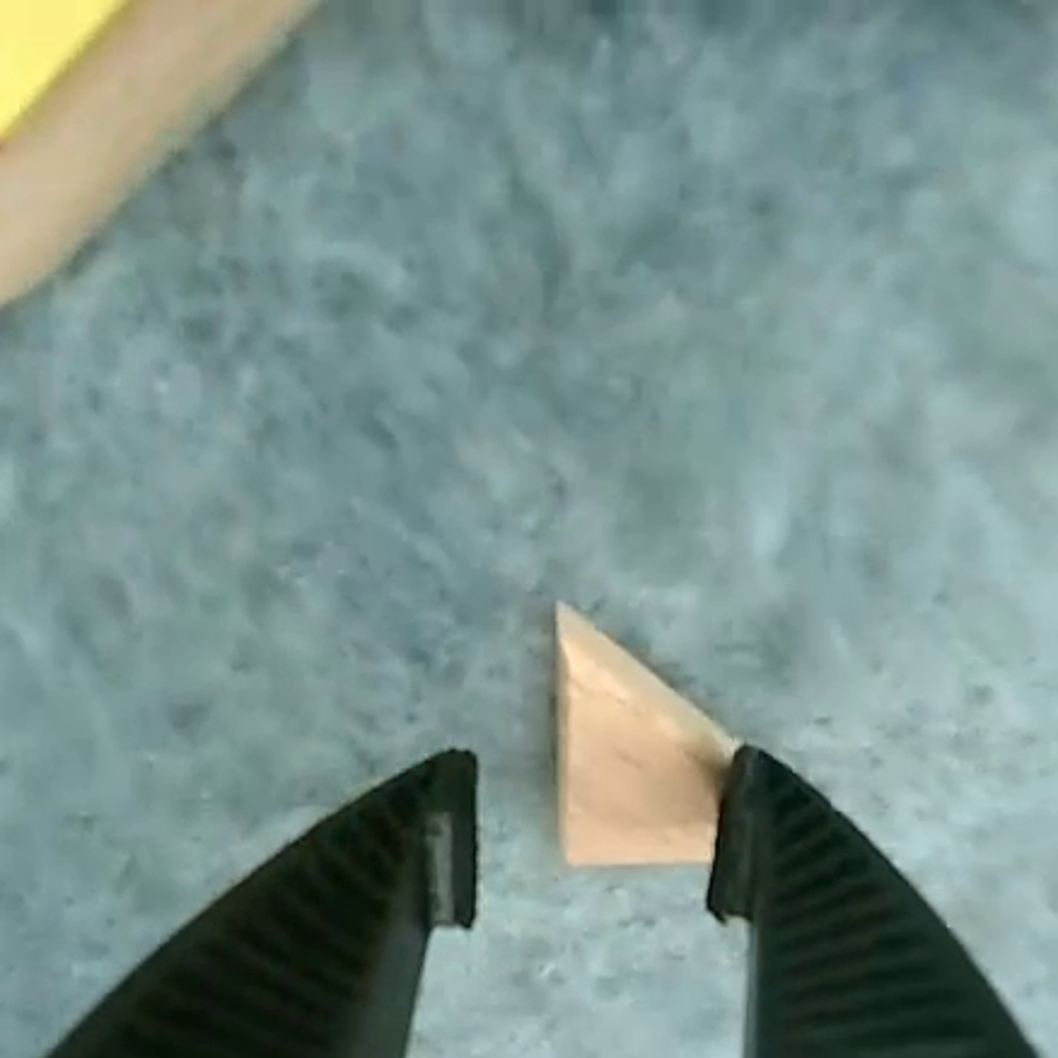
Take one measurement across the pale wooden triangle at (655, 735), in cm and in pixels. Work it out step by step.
Physical size ≈ 2.2 cm
Edge pixels: (556, 735), (728, 735)
Size in pixels = 728 - 556 = 172 px
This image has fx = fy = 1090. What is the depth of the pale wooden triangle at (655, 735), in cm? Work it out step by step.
Depth = focal length · physical size / size in pixels = 1090 · 2.2 / 172 = 13.9 cm
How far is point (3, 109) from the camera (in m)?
0.105
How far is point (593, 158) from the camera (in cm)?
11.1
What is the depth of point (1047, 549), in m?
0.126
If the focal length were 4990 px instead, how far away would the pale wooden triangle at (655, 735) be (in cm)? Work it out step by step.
Depth = focal length · physical size / size in pixels = 4990 · 2.2 / 172 = 63.8 cm
